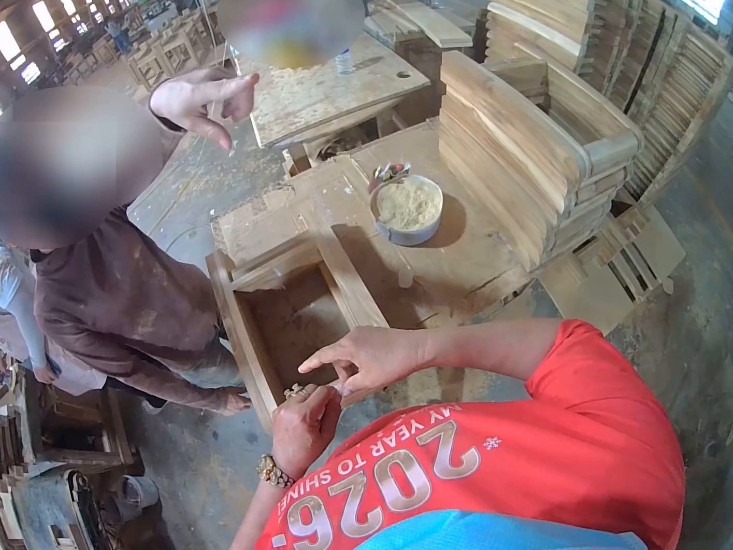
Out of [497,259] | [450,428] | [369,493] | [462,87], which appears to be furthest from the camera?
[497,259]

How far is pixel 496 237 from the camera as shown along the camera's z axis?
79.8cm

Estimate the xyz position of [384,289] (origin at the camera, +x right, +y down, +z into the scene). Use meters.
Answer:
(0.042, 0.035, 0.761)

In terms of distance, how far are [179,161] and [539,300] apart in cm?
270.1

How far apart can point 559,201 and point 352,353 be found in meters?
0.50

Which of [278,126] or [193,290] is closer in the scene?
[193,290]

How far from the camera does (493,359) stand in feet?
1.14

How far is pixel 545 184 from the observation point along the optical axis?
1.827ft

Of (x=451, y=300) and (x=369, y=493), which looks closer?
(x=369, y=493)

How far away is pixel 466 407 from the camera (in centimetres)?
29.3

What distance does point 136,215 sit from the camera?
1.93 m

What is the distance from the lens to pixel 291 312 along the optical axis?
0.76 meters

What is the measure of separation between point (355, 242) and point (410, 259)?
154mm

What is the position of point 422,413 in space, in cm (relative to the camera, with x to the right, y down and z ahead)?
(6.0, 14.7, 31.2)

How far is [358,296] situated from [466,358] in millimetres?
309

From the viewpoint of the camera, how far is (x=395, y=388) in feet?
4.41

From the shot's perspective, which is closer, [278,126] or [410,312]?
[410,312]

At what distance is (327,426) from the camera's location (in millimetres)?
369

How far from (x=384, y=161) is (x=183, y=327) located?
749mm

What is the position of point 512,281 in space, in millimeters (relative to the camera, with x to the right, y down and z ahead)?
(366, 15, 743)

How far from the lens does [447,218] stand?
816 mm

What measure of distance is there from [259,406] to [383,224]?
19.47 inches

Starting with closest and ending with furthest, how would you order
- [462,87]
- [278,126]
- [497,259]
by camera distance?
[462,87] < [497,259] < [278,126]
